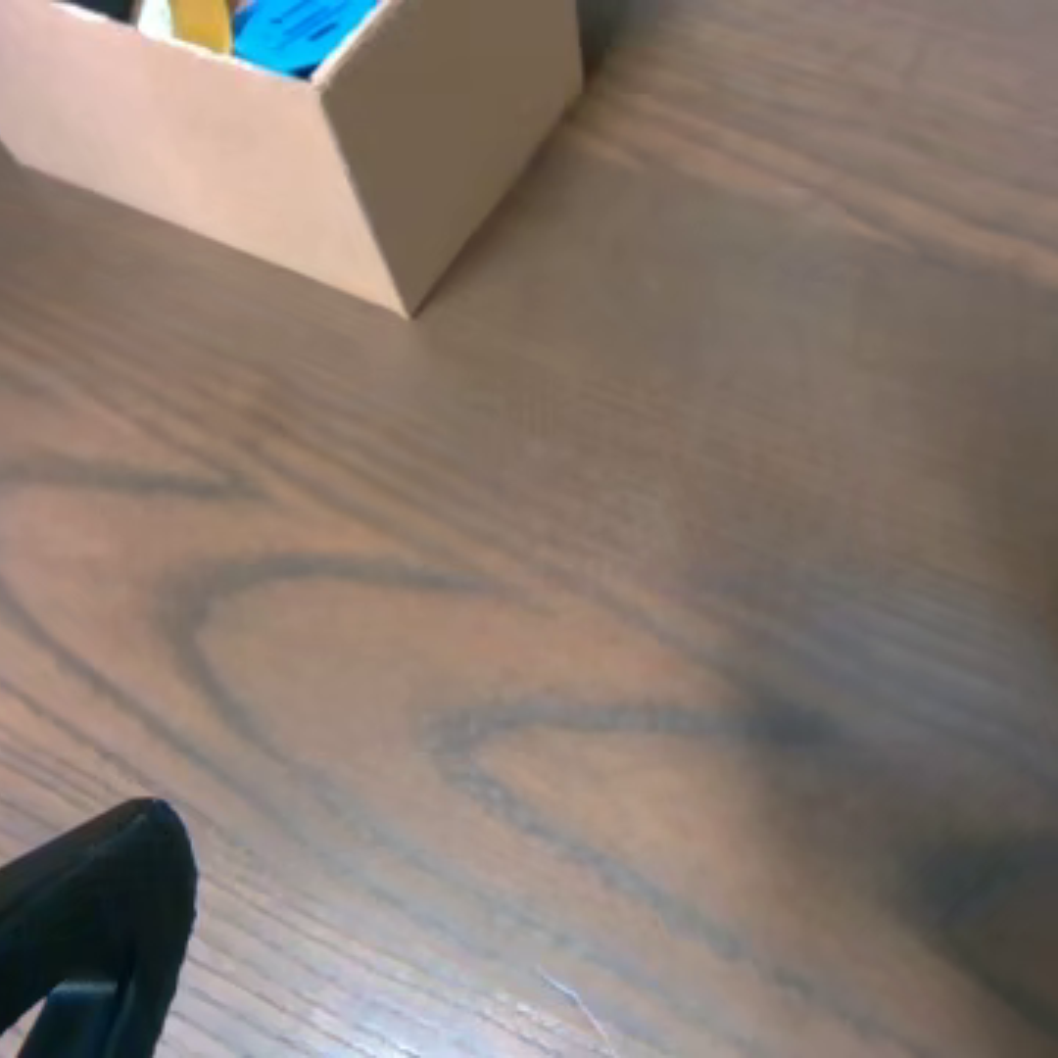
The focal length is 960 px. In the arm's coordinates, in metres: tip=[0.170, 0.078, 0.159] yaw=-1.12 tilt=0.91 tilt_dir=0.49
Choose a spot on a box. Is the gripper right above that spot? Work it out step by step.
Box: pixel (342, 171)
Going straight down, the gripper lands at: (678, 965)
Gap right in the image ≈ -0.096 m
Gap up in the image ≈ 0.204 m
Image right, in the arm's axes = (cos(yaw), sin(yaw)) = (cos(-1.12), sin(-1.12)) = (0.436, -0.900)
Image up, in the arm's axes = (-sin(yaw), cos(yaw)) = (0.900, 0.436)
Move = gap right × image right + gap up × image up = -0.096 × (0.436, -0.900) + 0.204 × (0.900, 0.436) = (0.142, 0.175) m
New position = tip + move = (0.170, 0.078) + (0.142, 0.175) = (0.312, 0.253) m
Length of the move = √(0.142² + 0.175²) = 0.225 m
Lined up (within 0.02 m)? 0.225 ≥ 0.02, so no
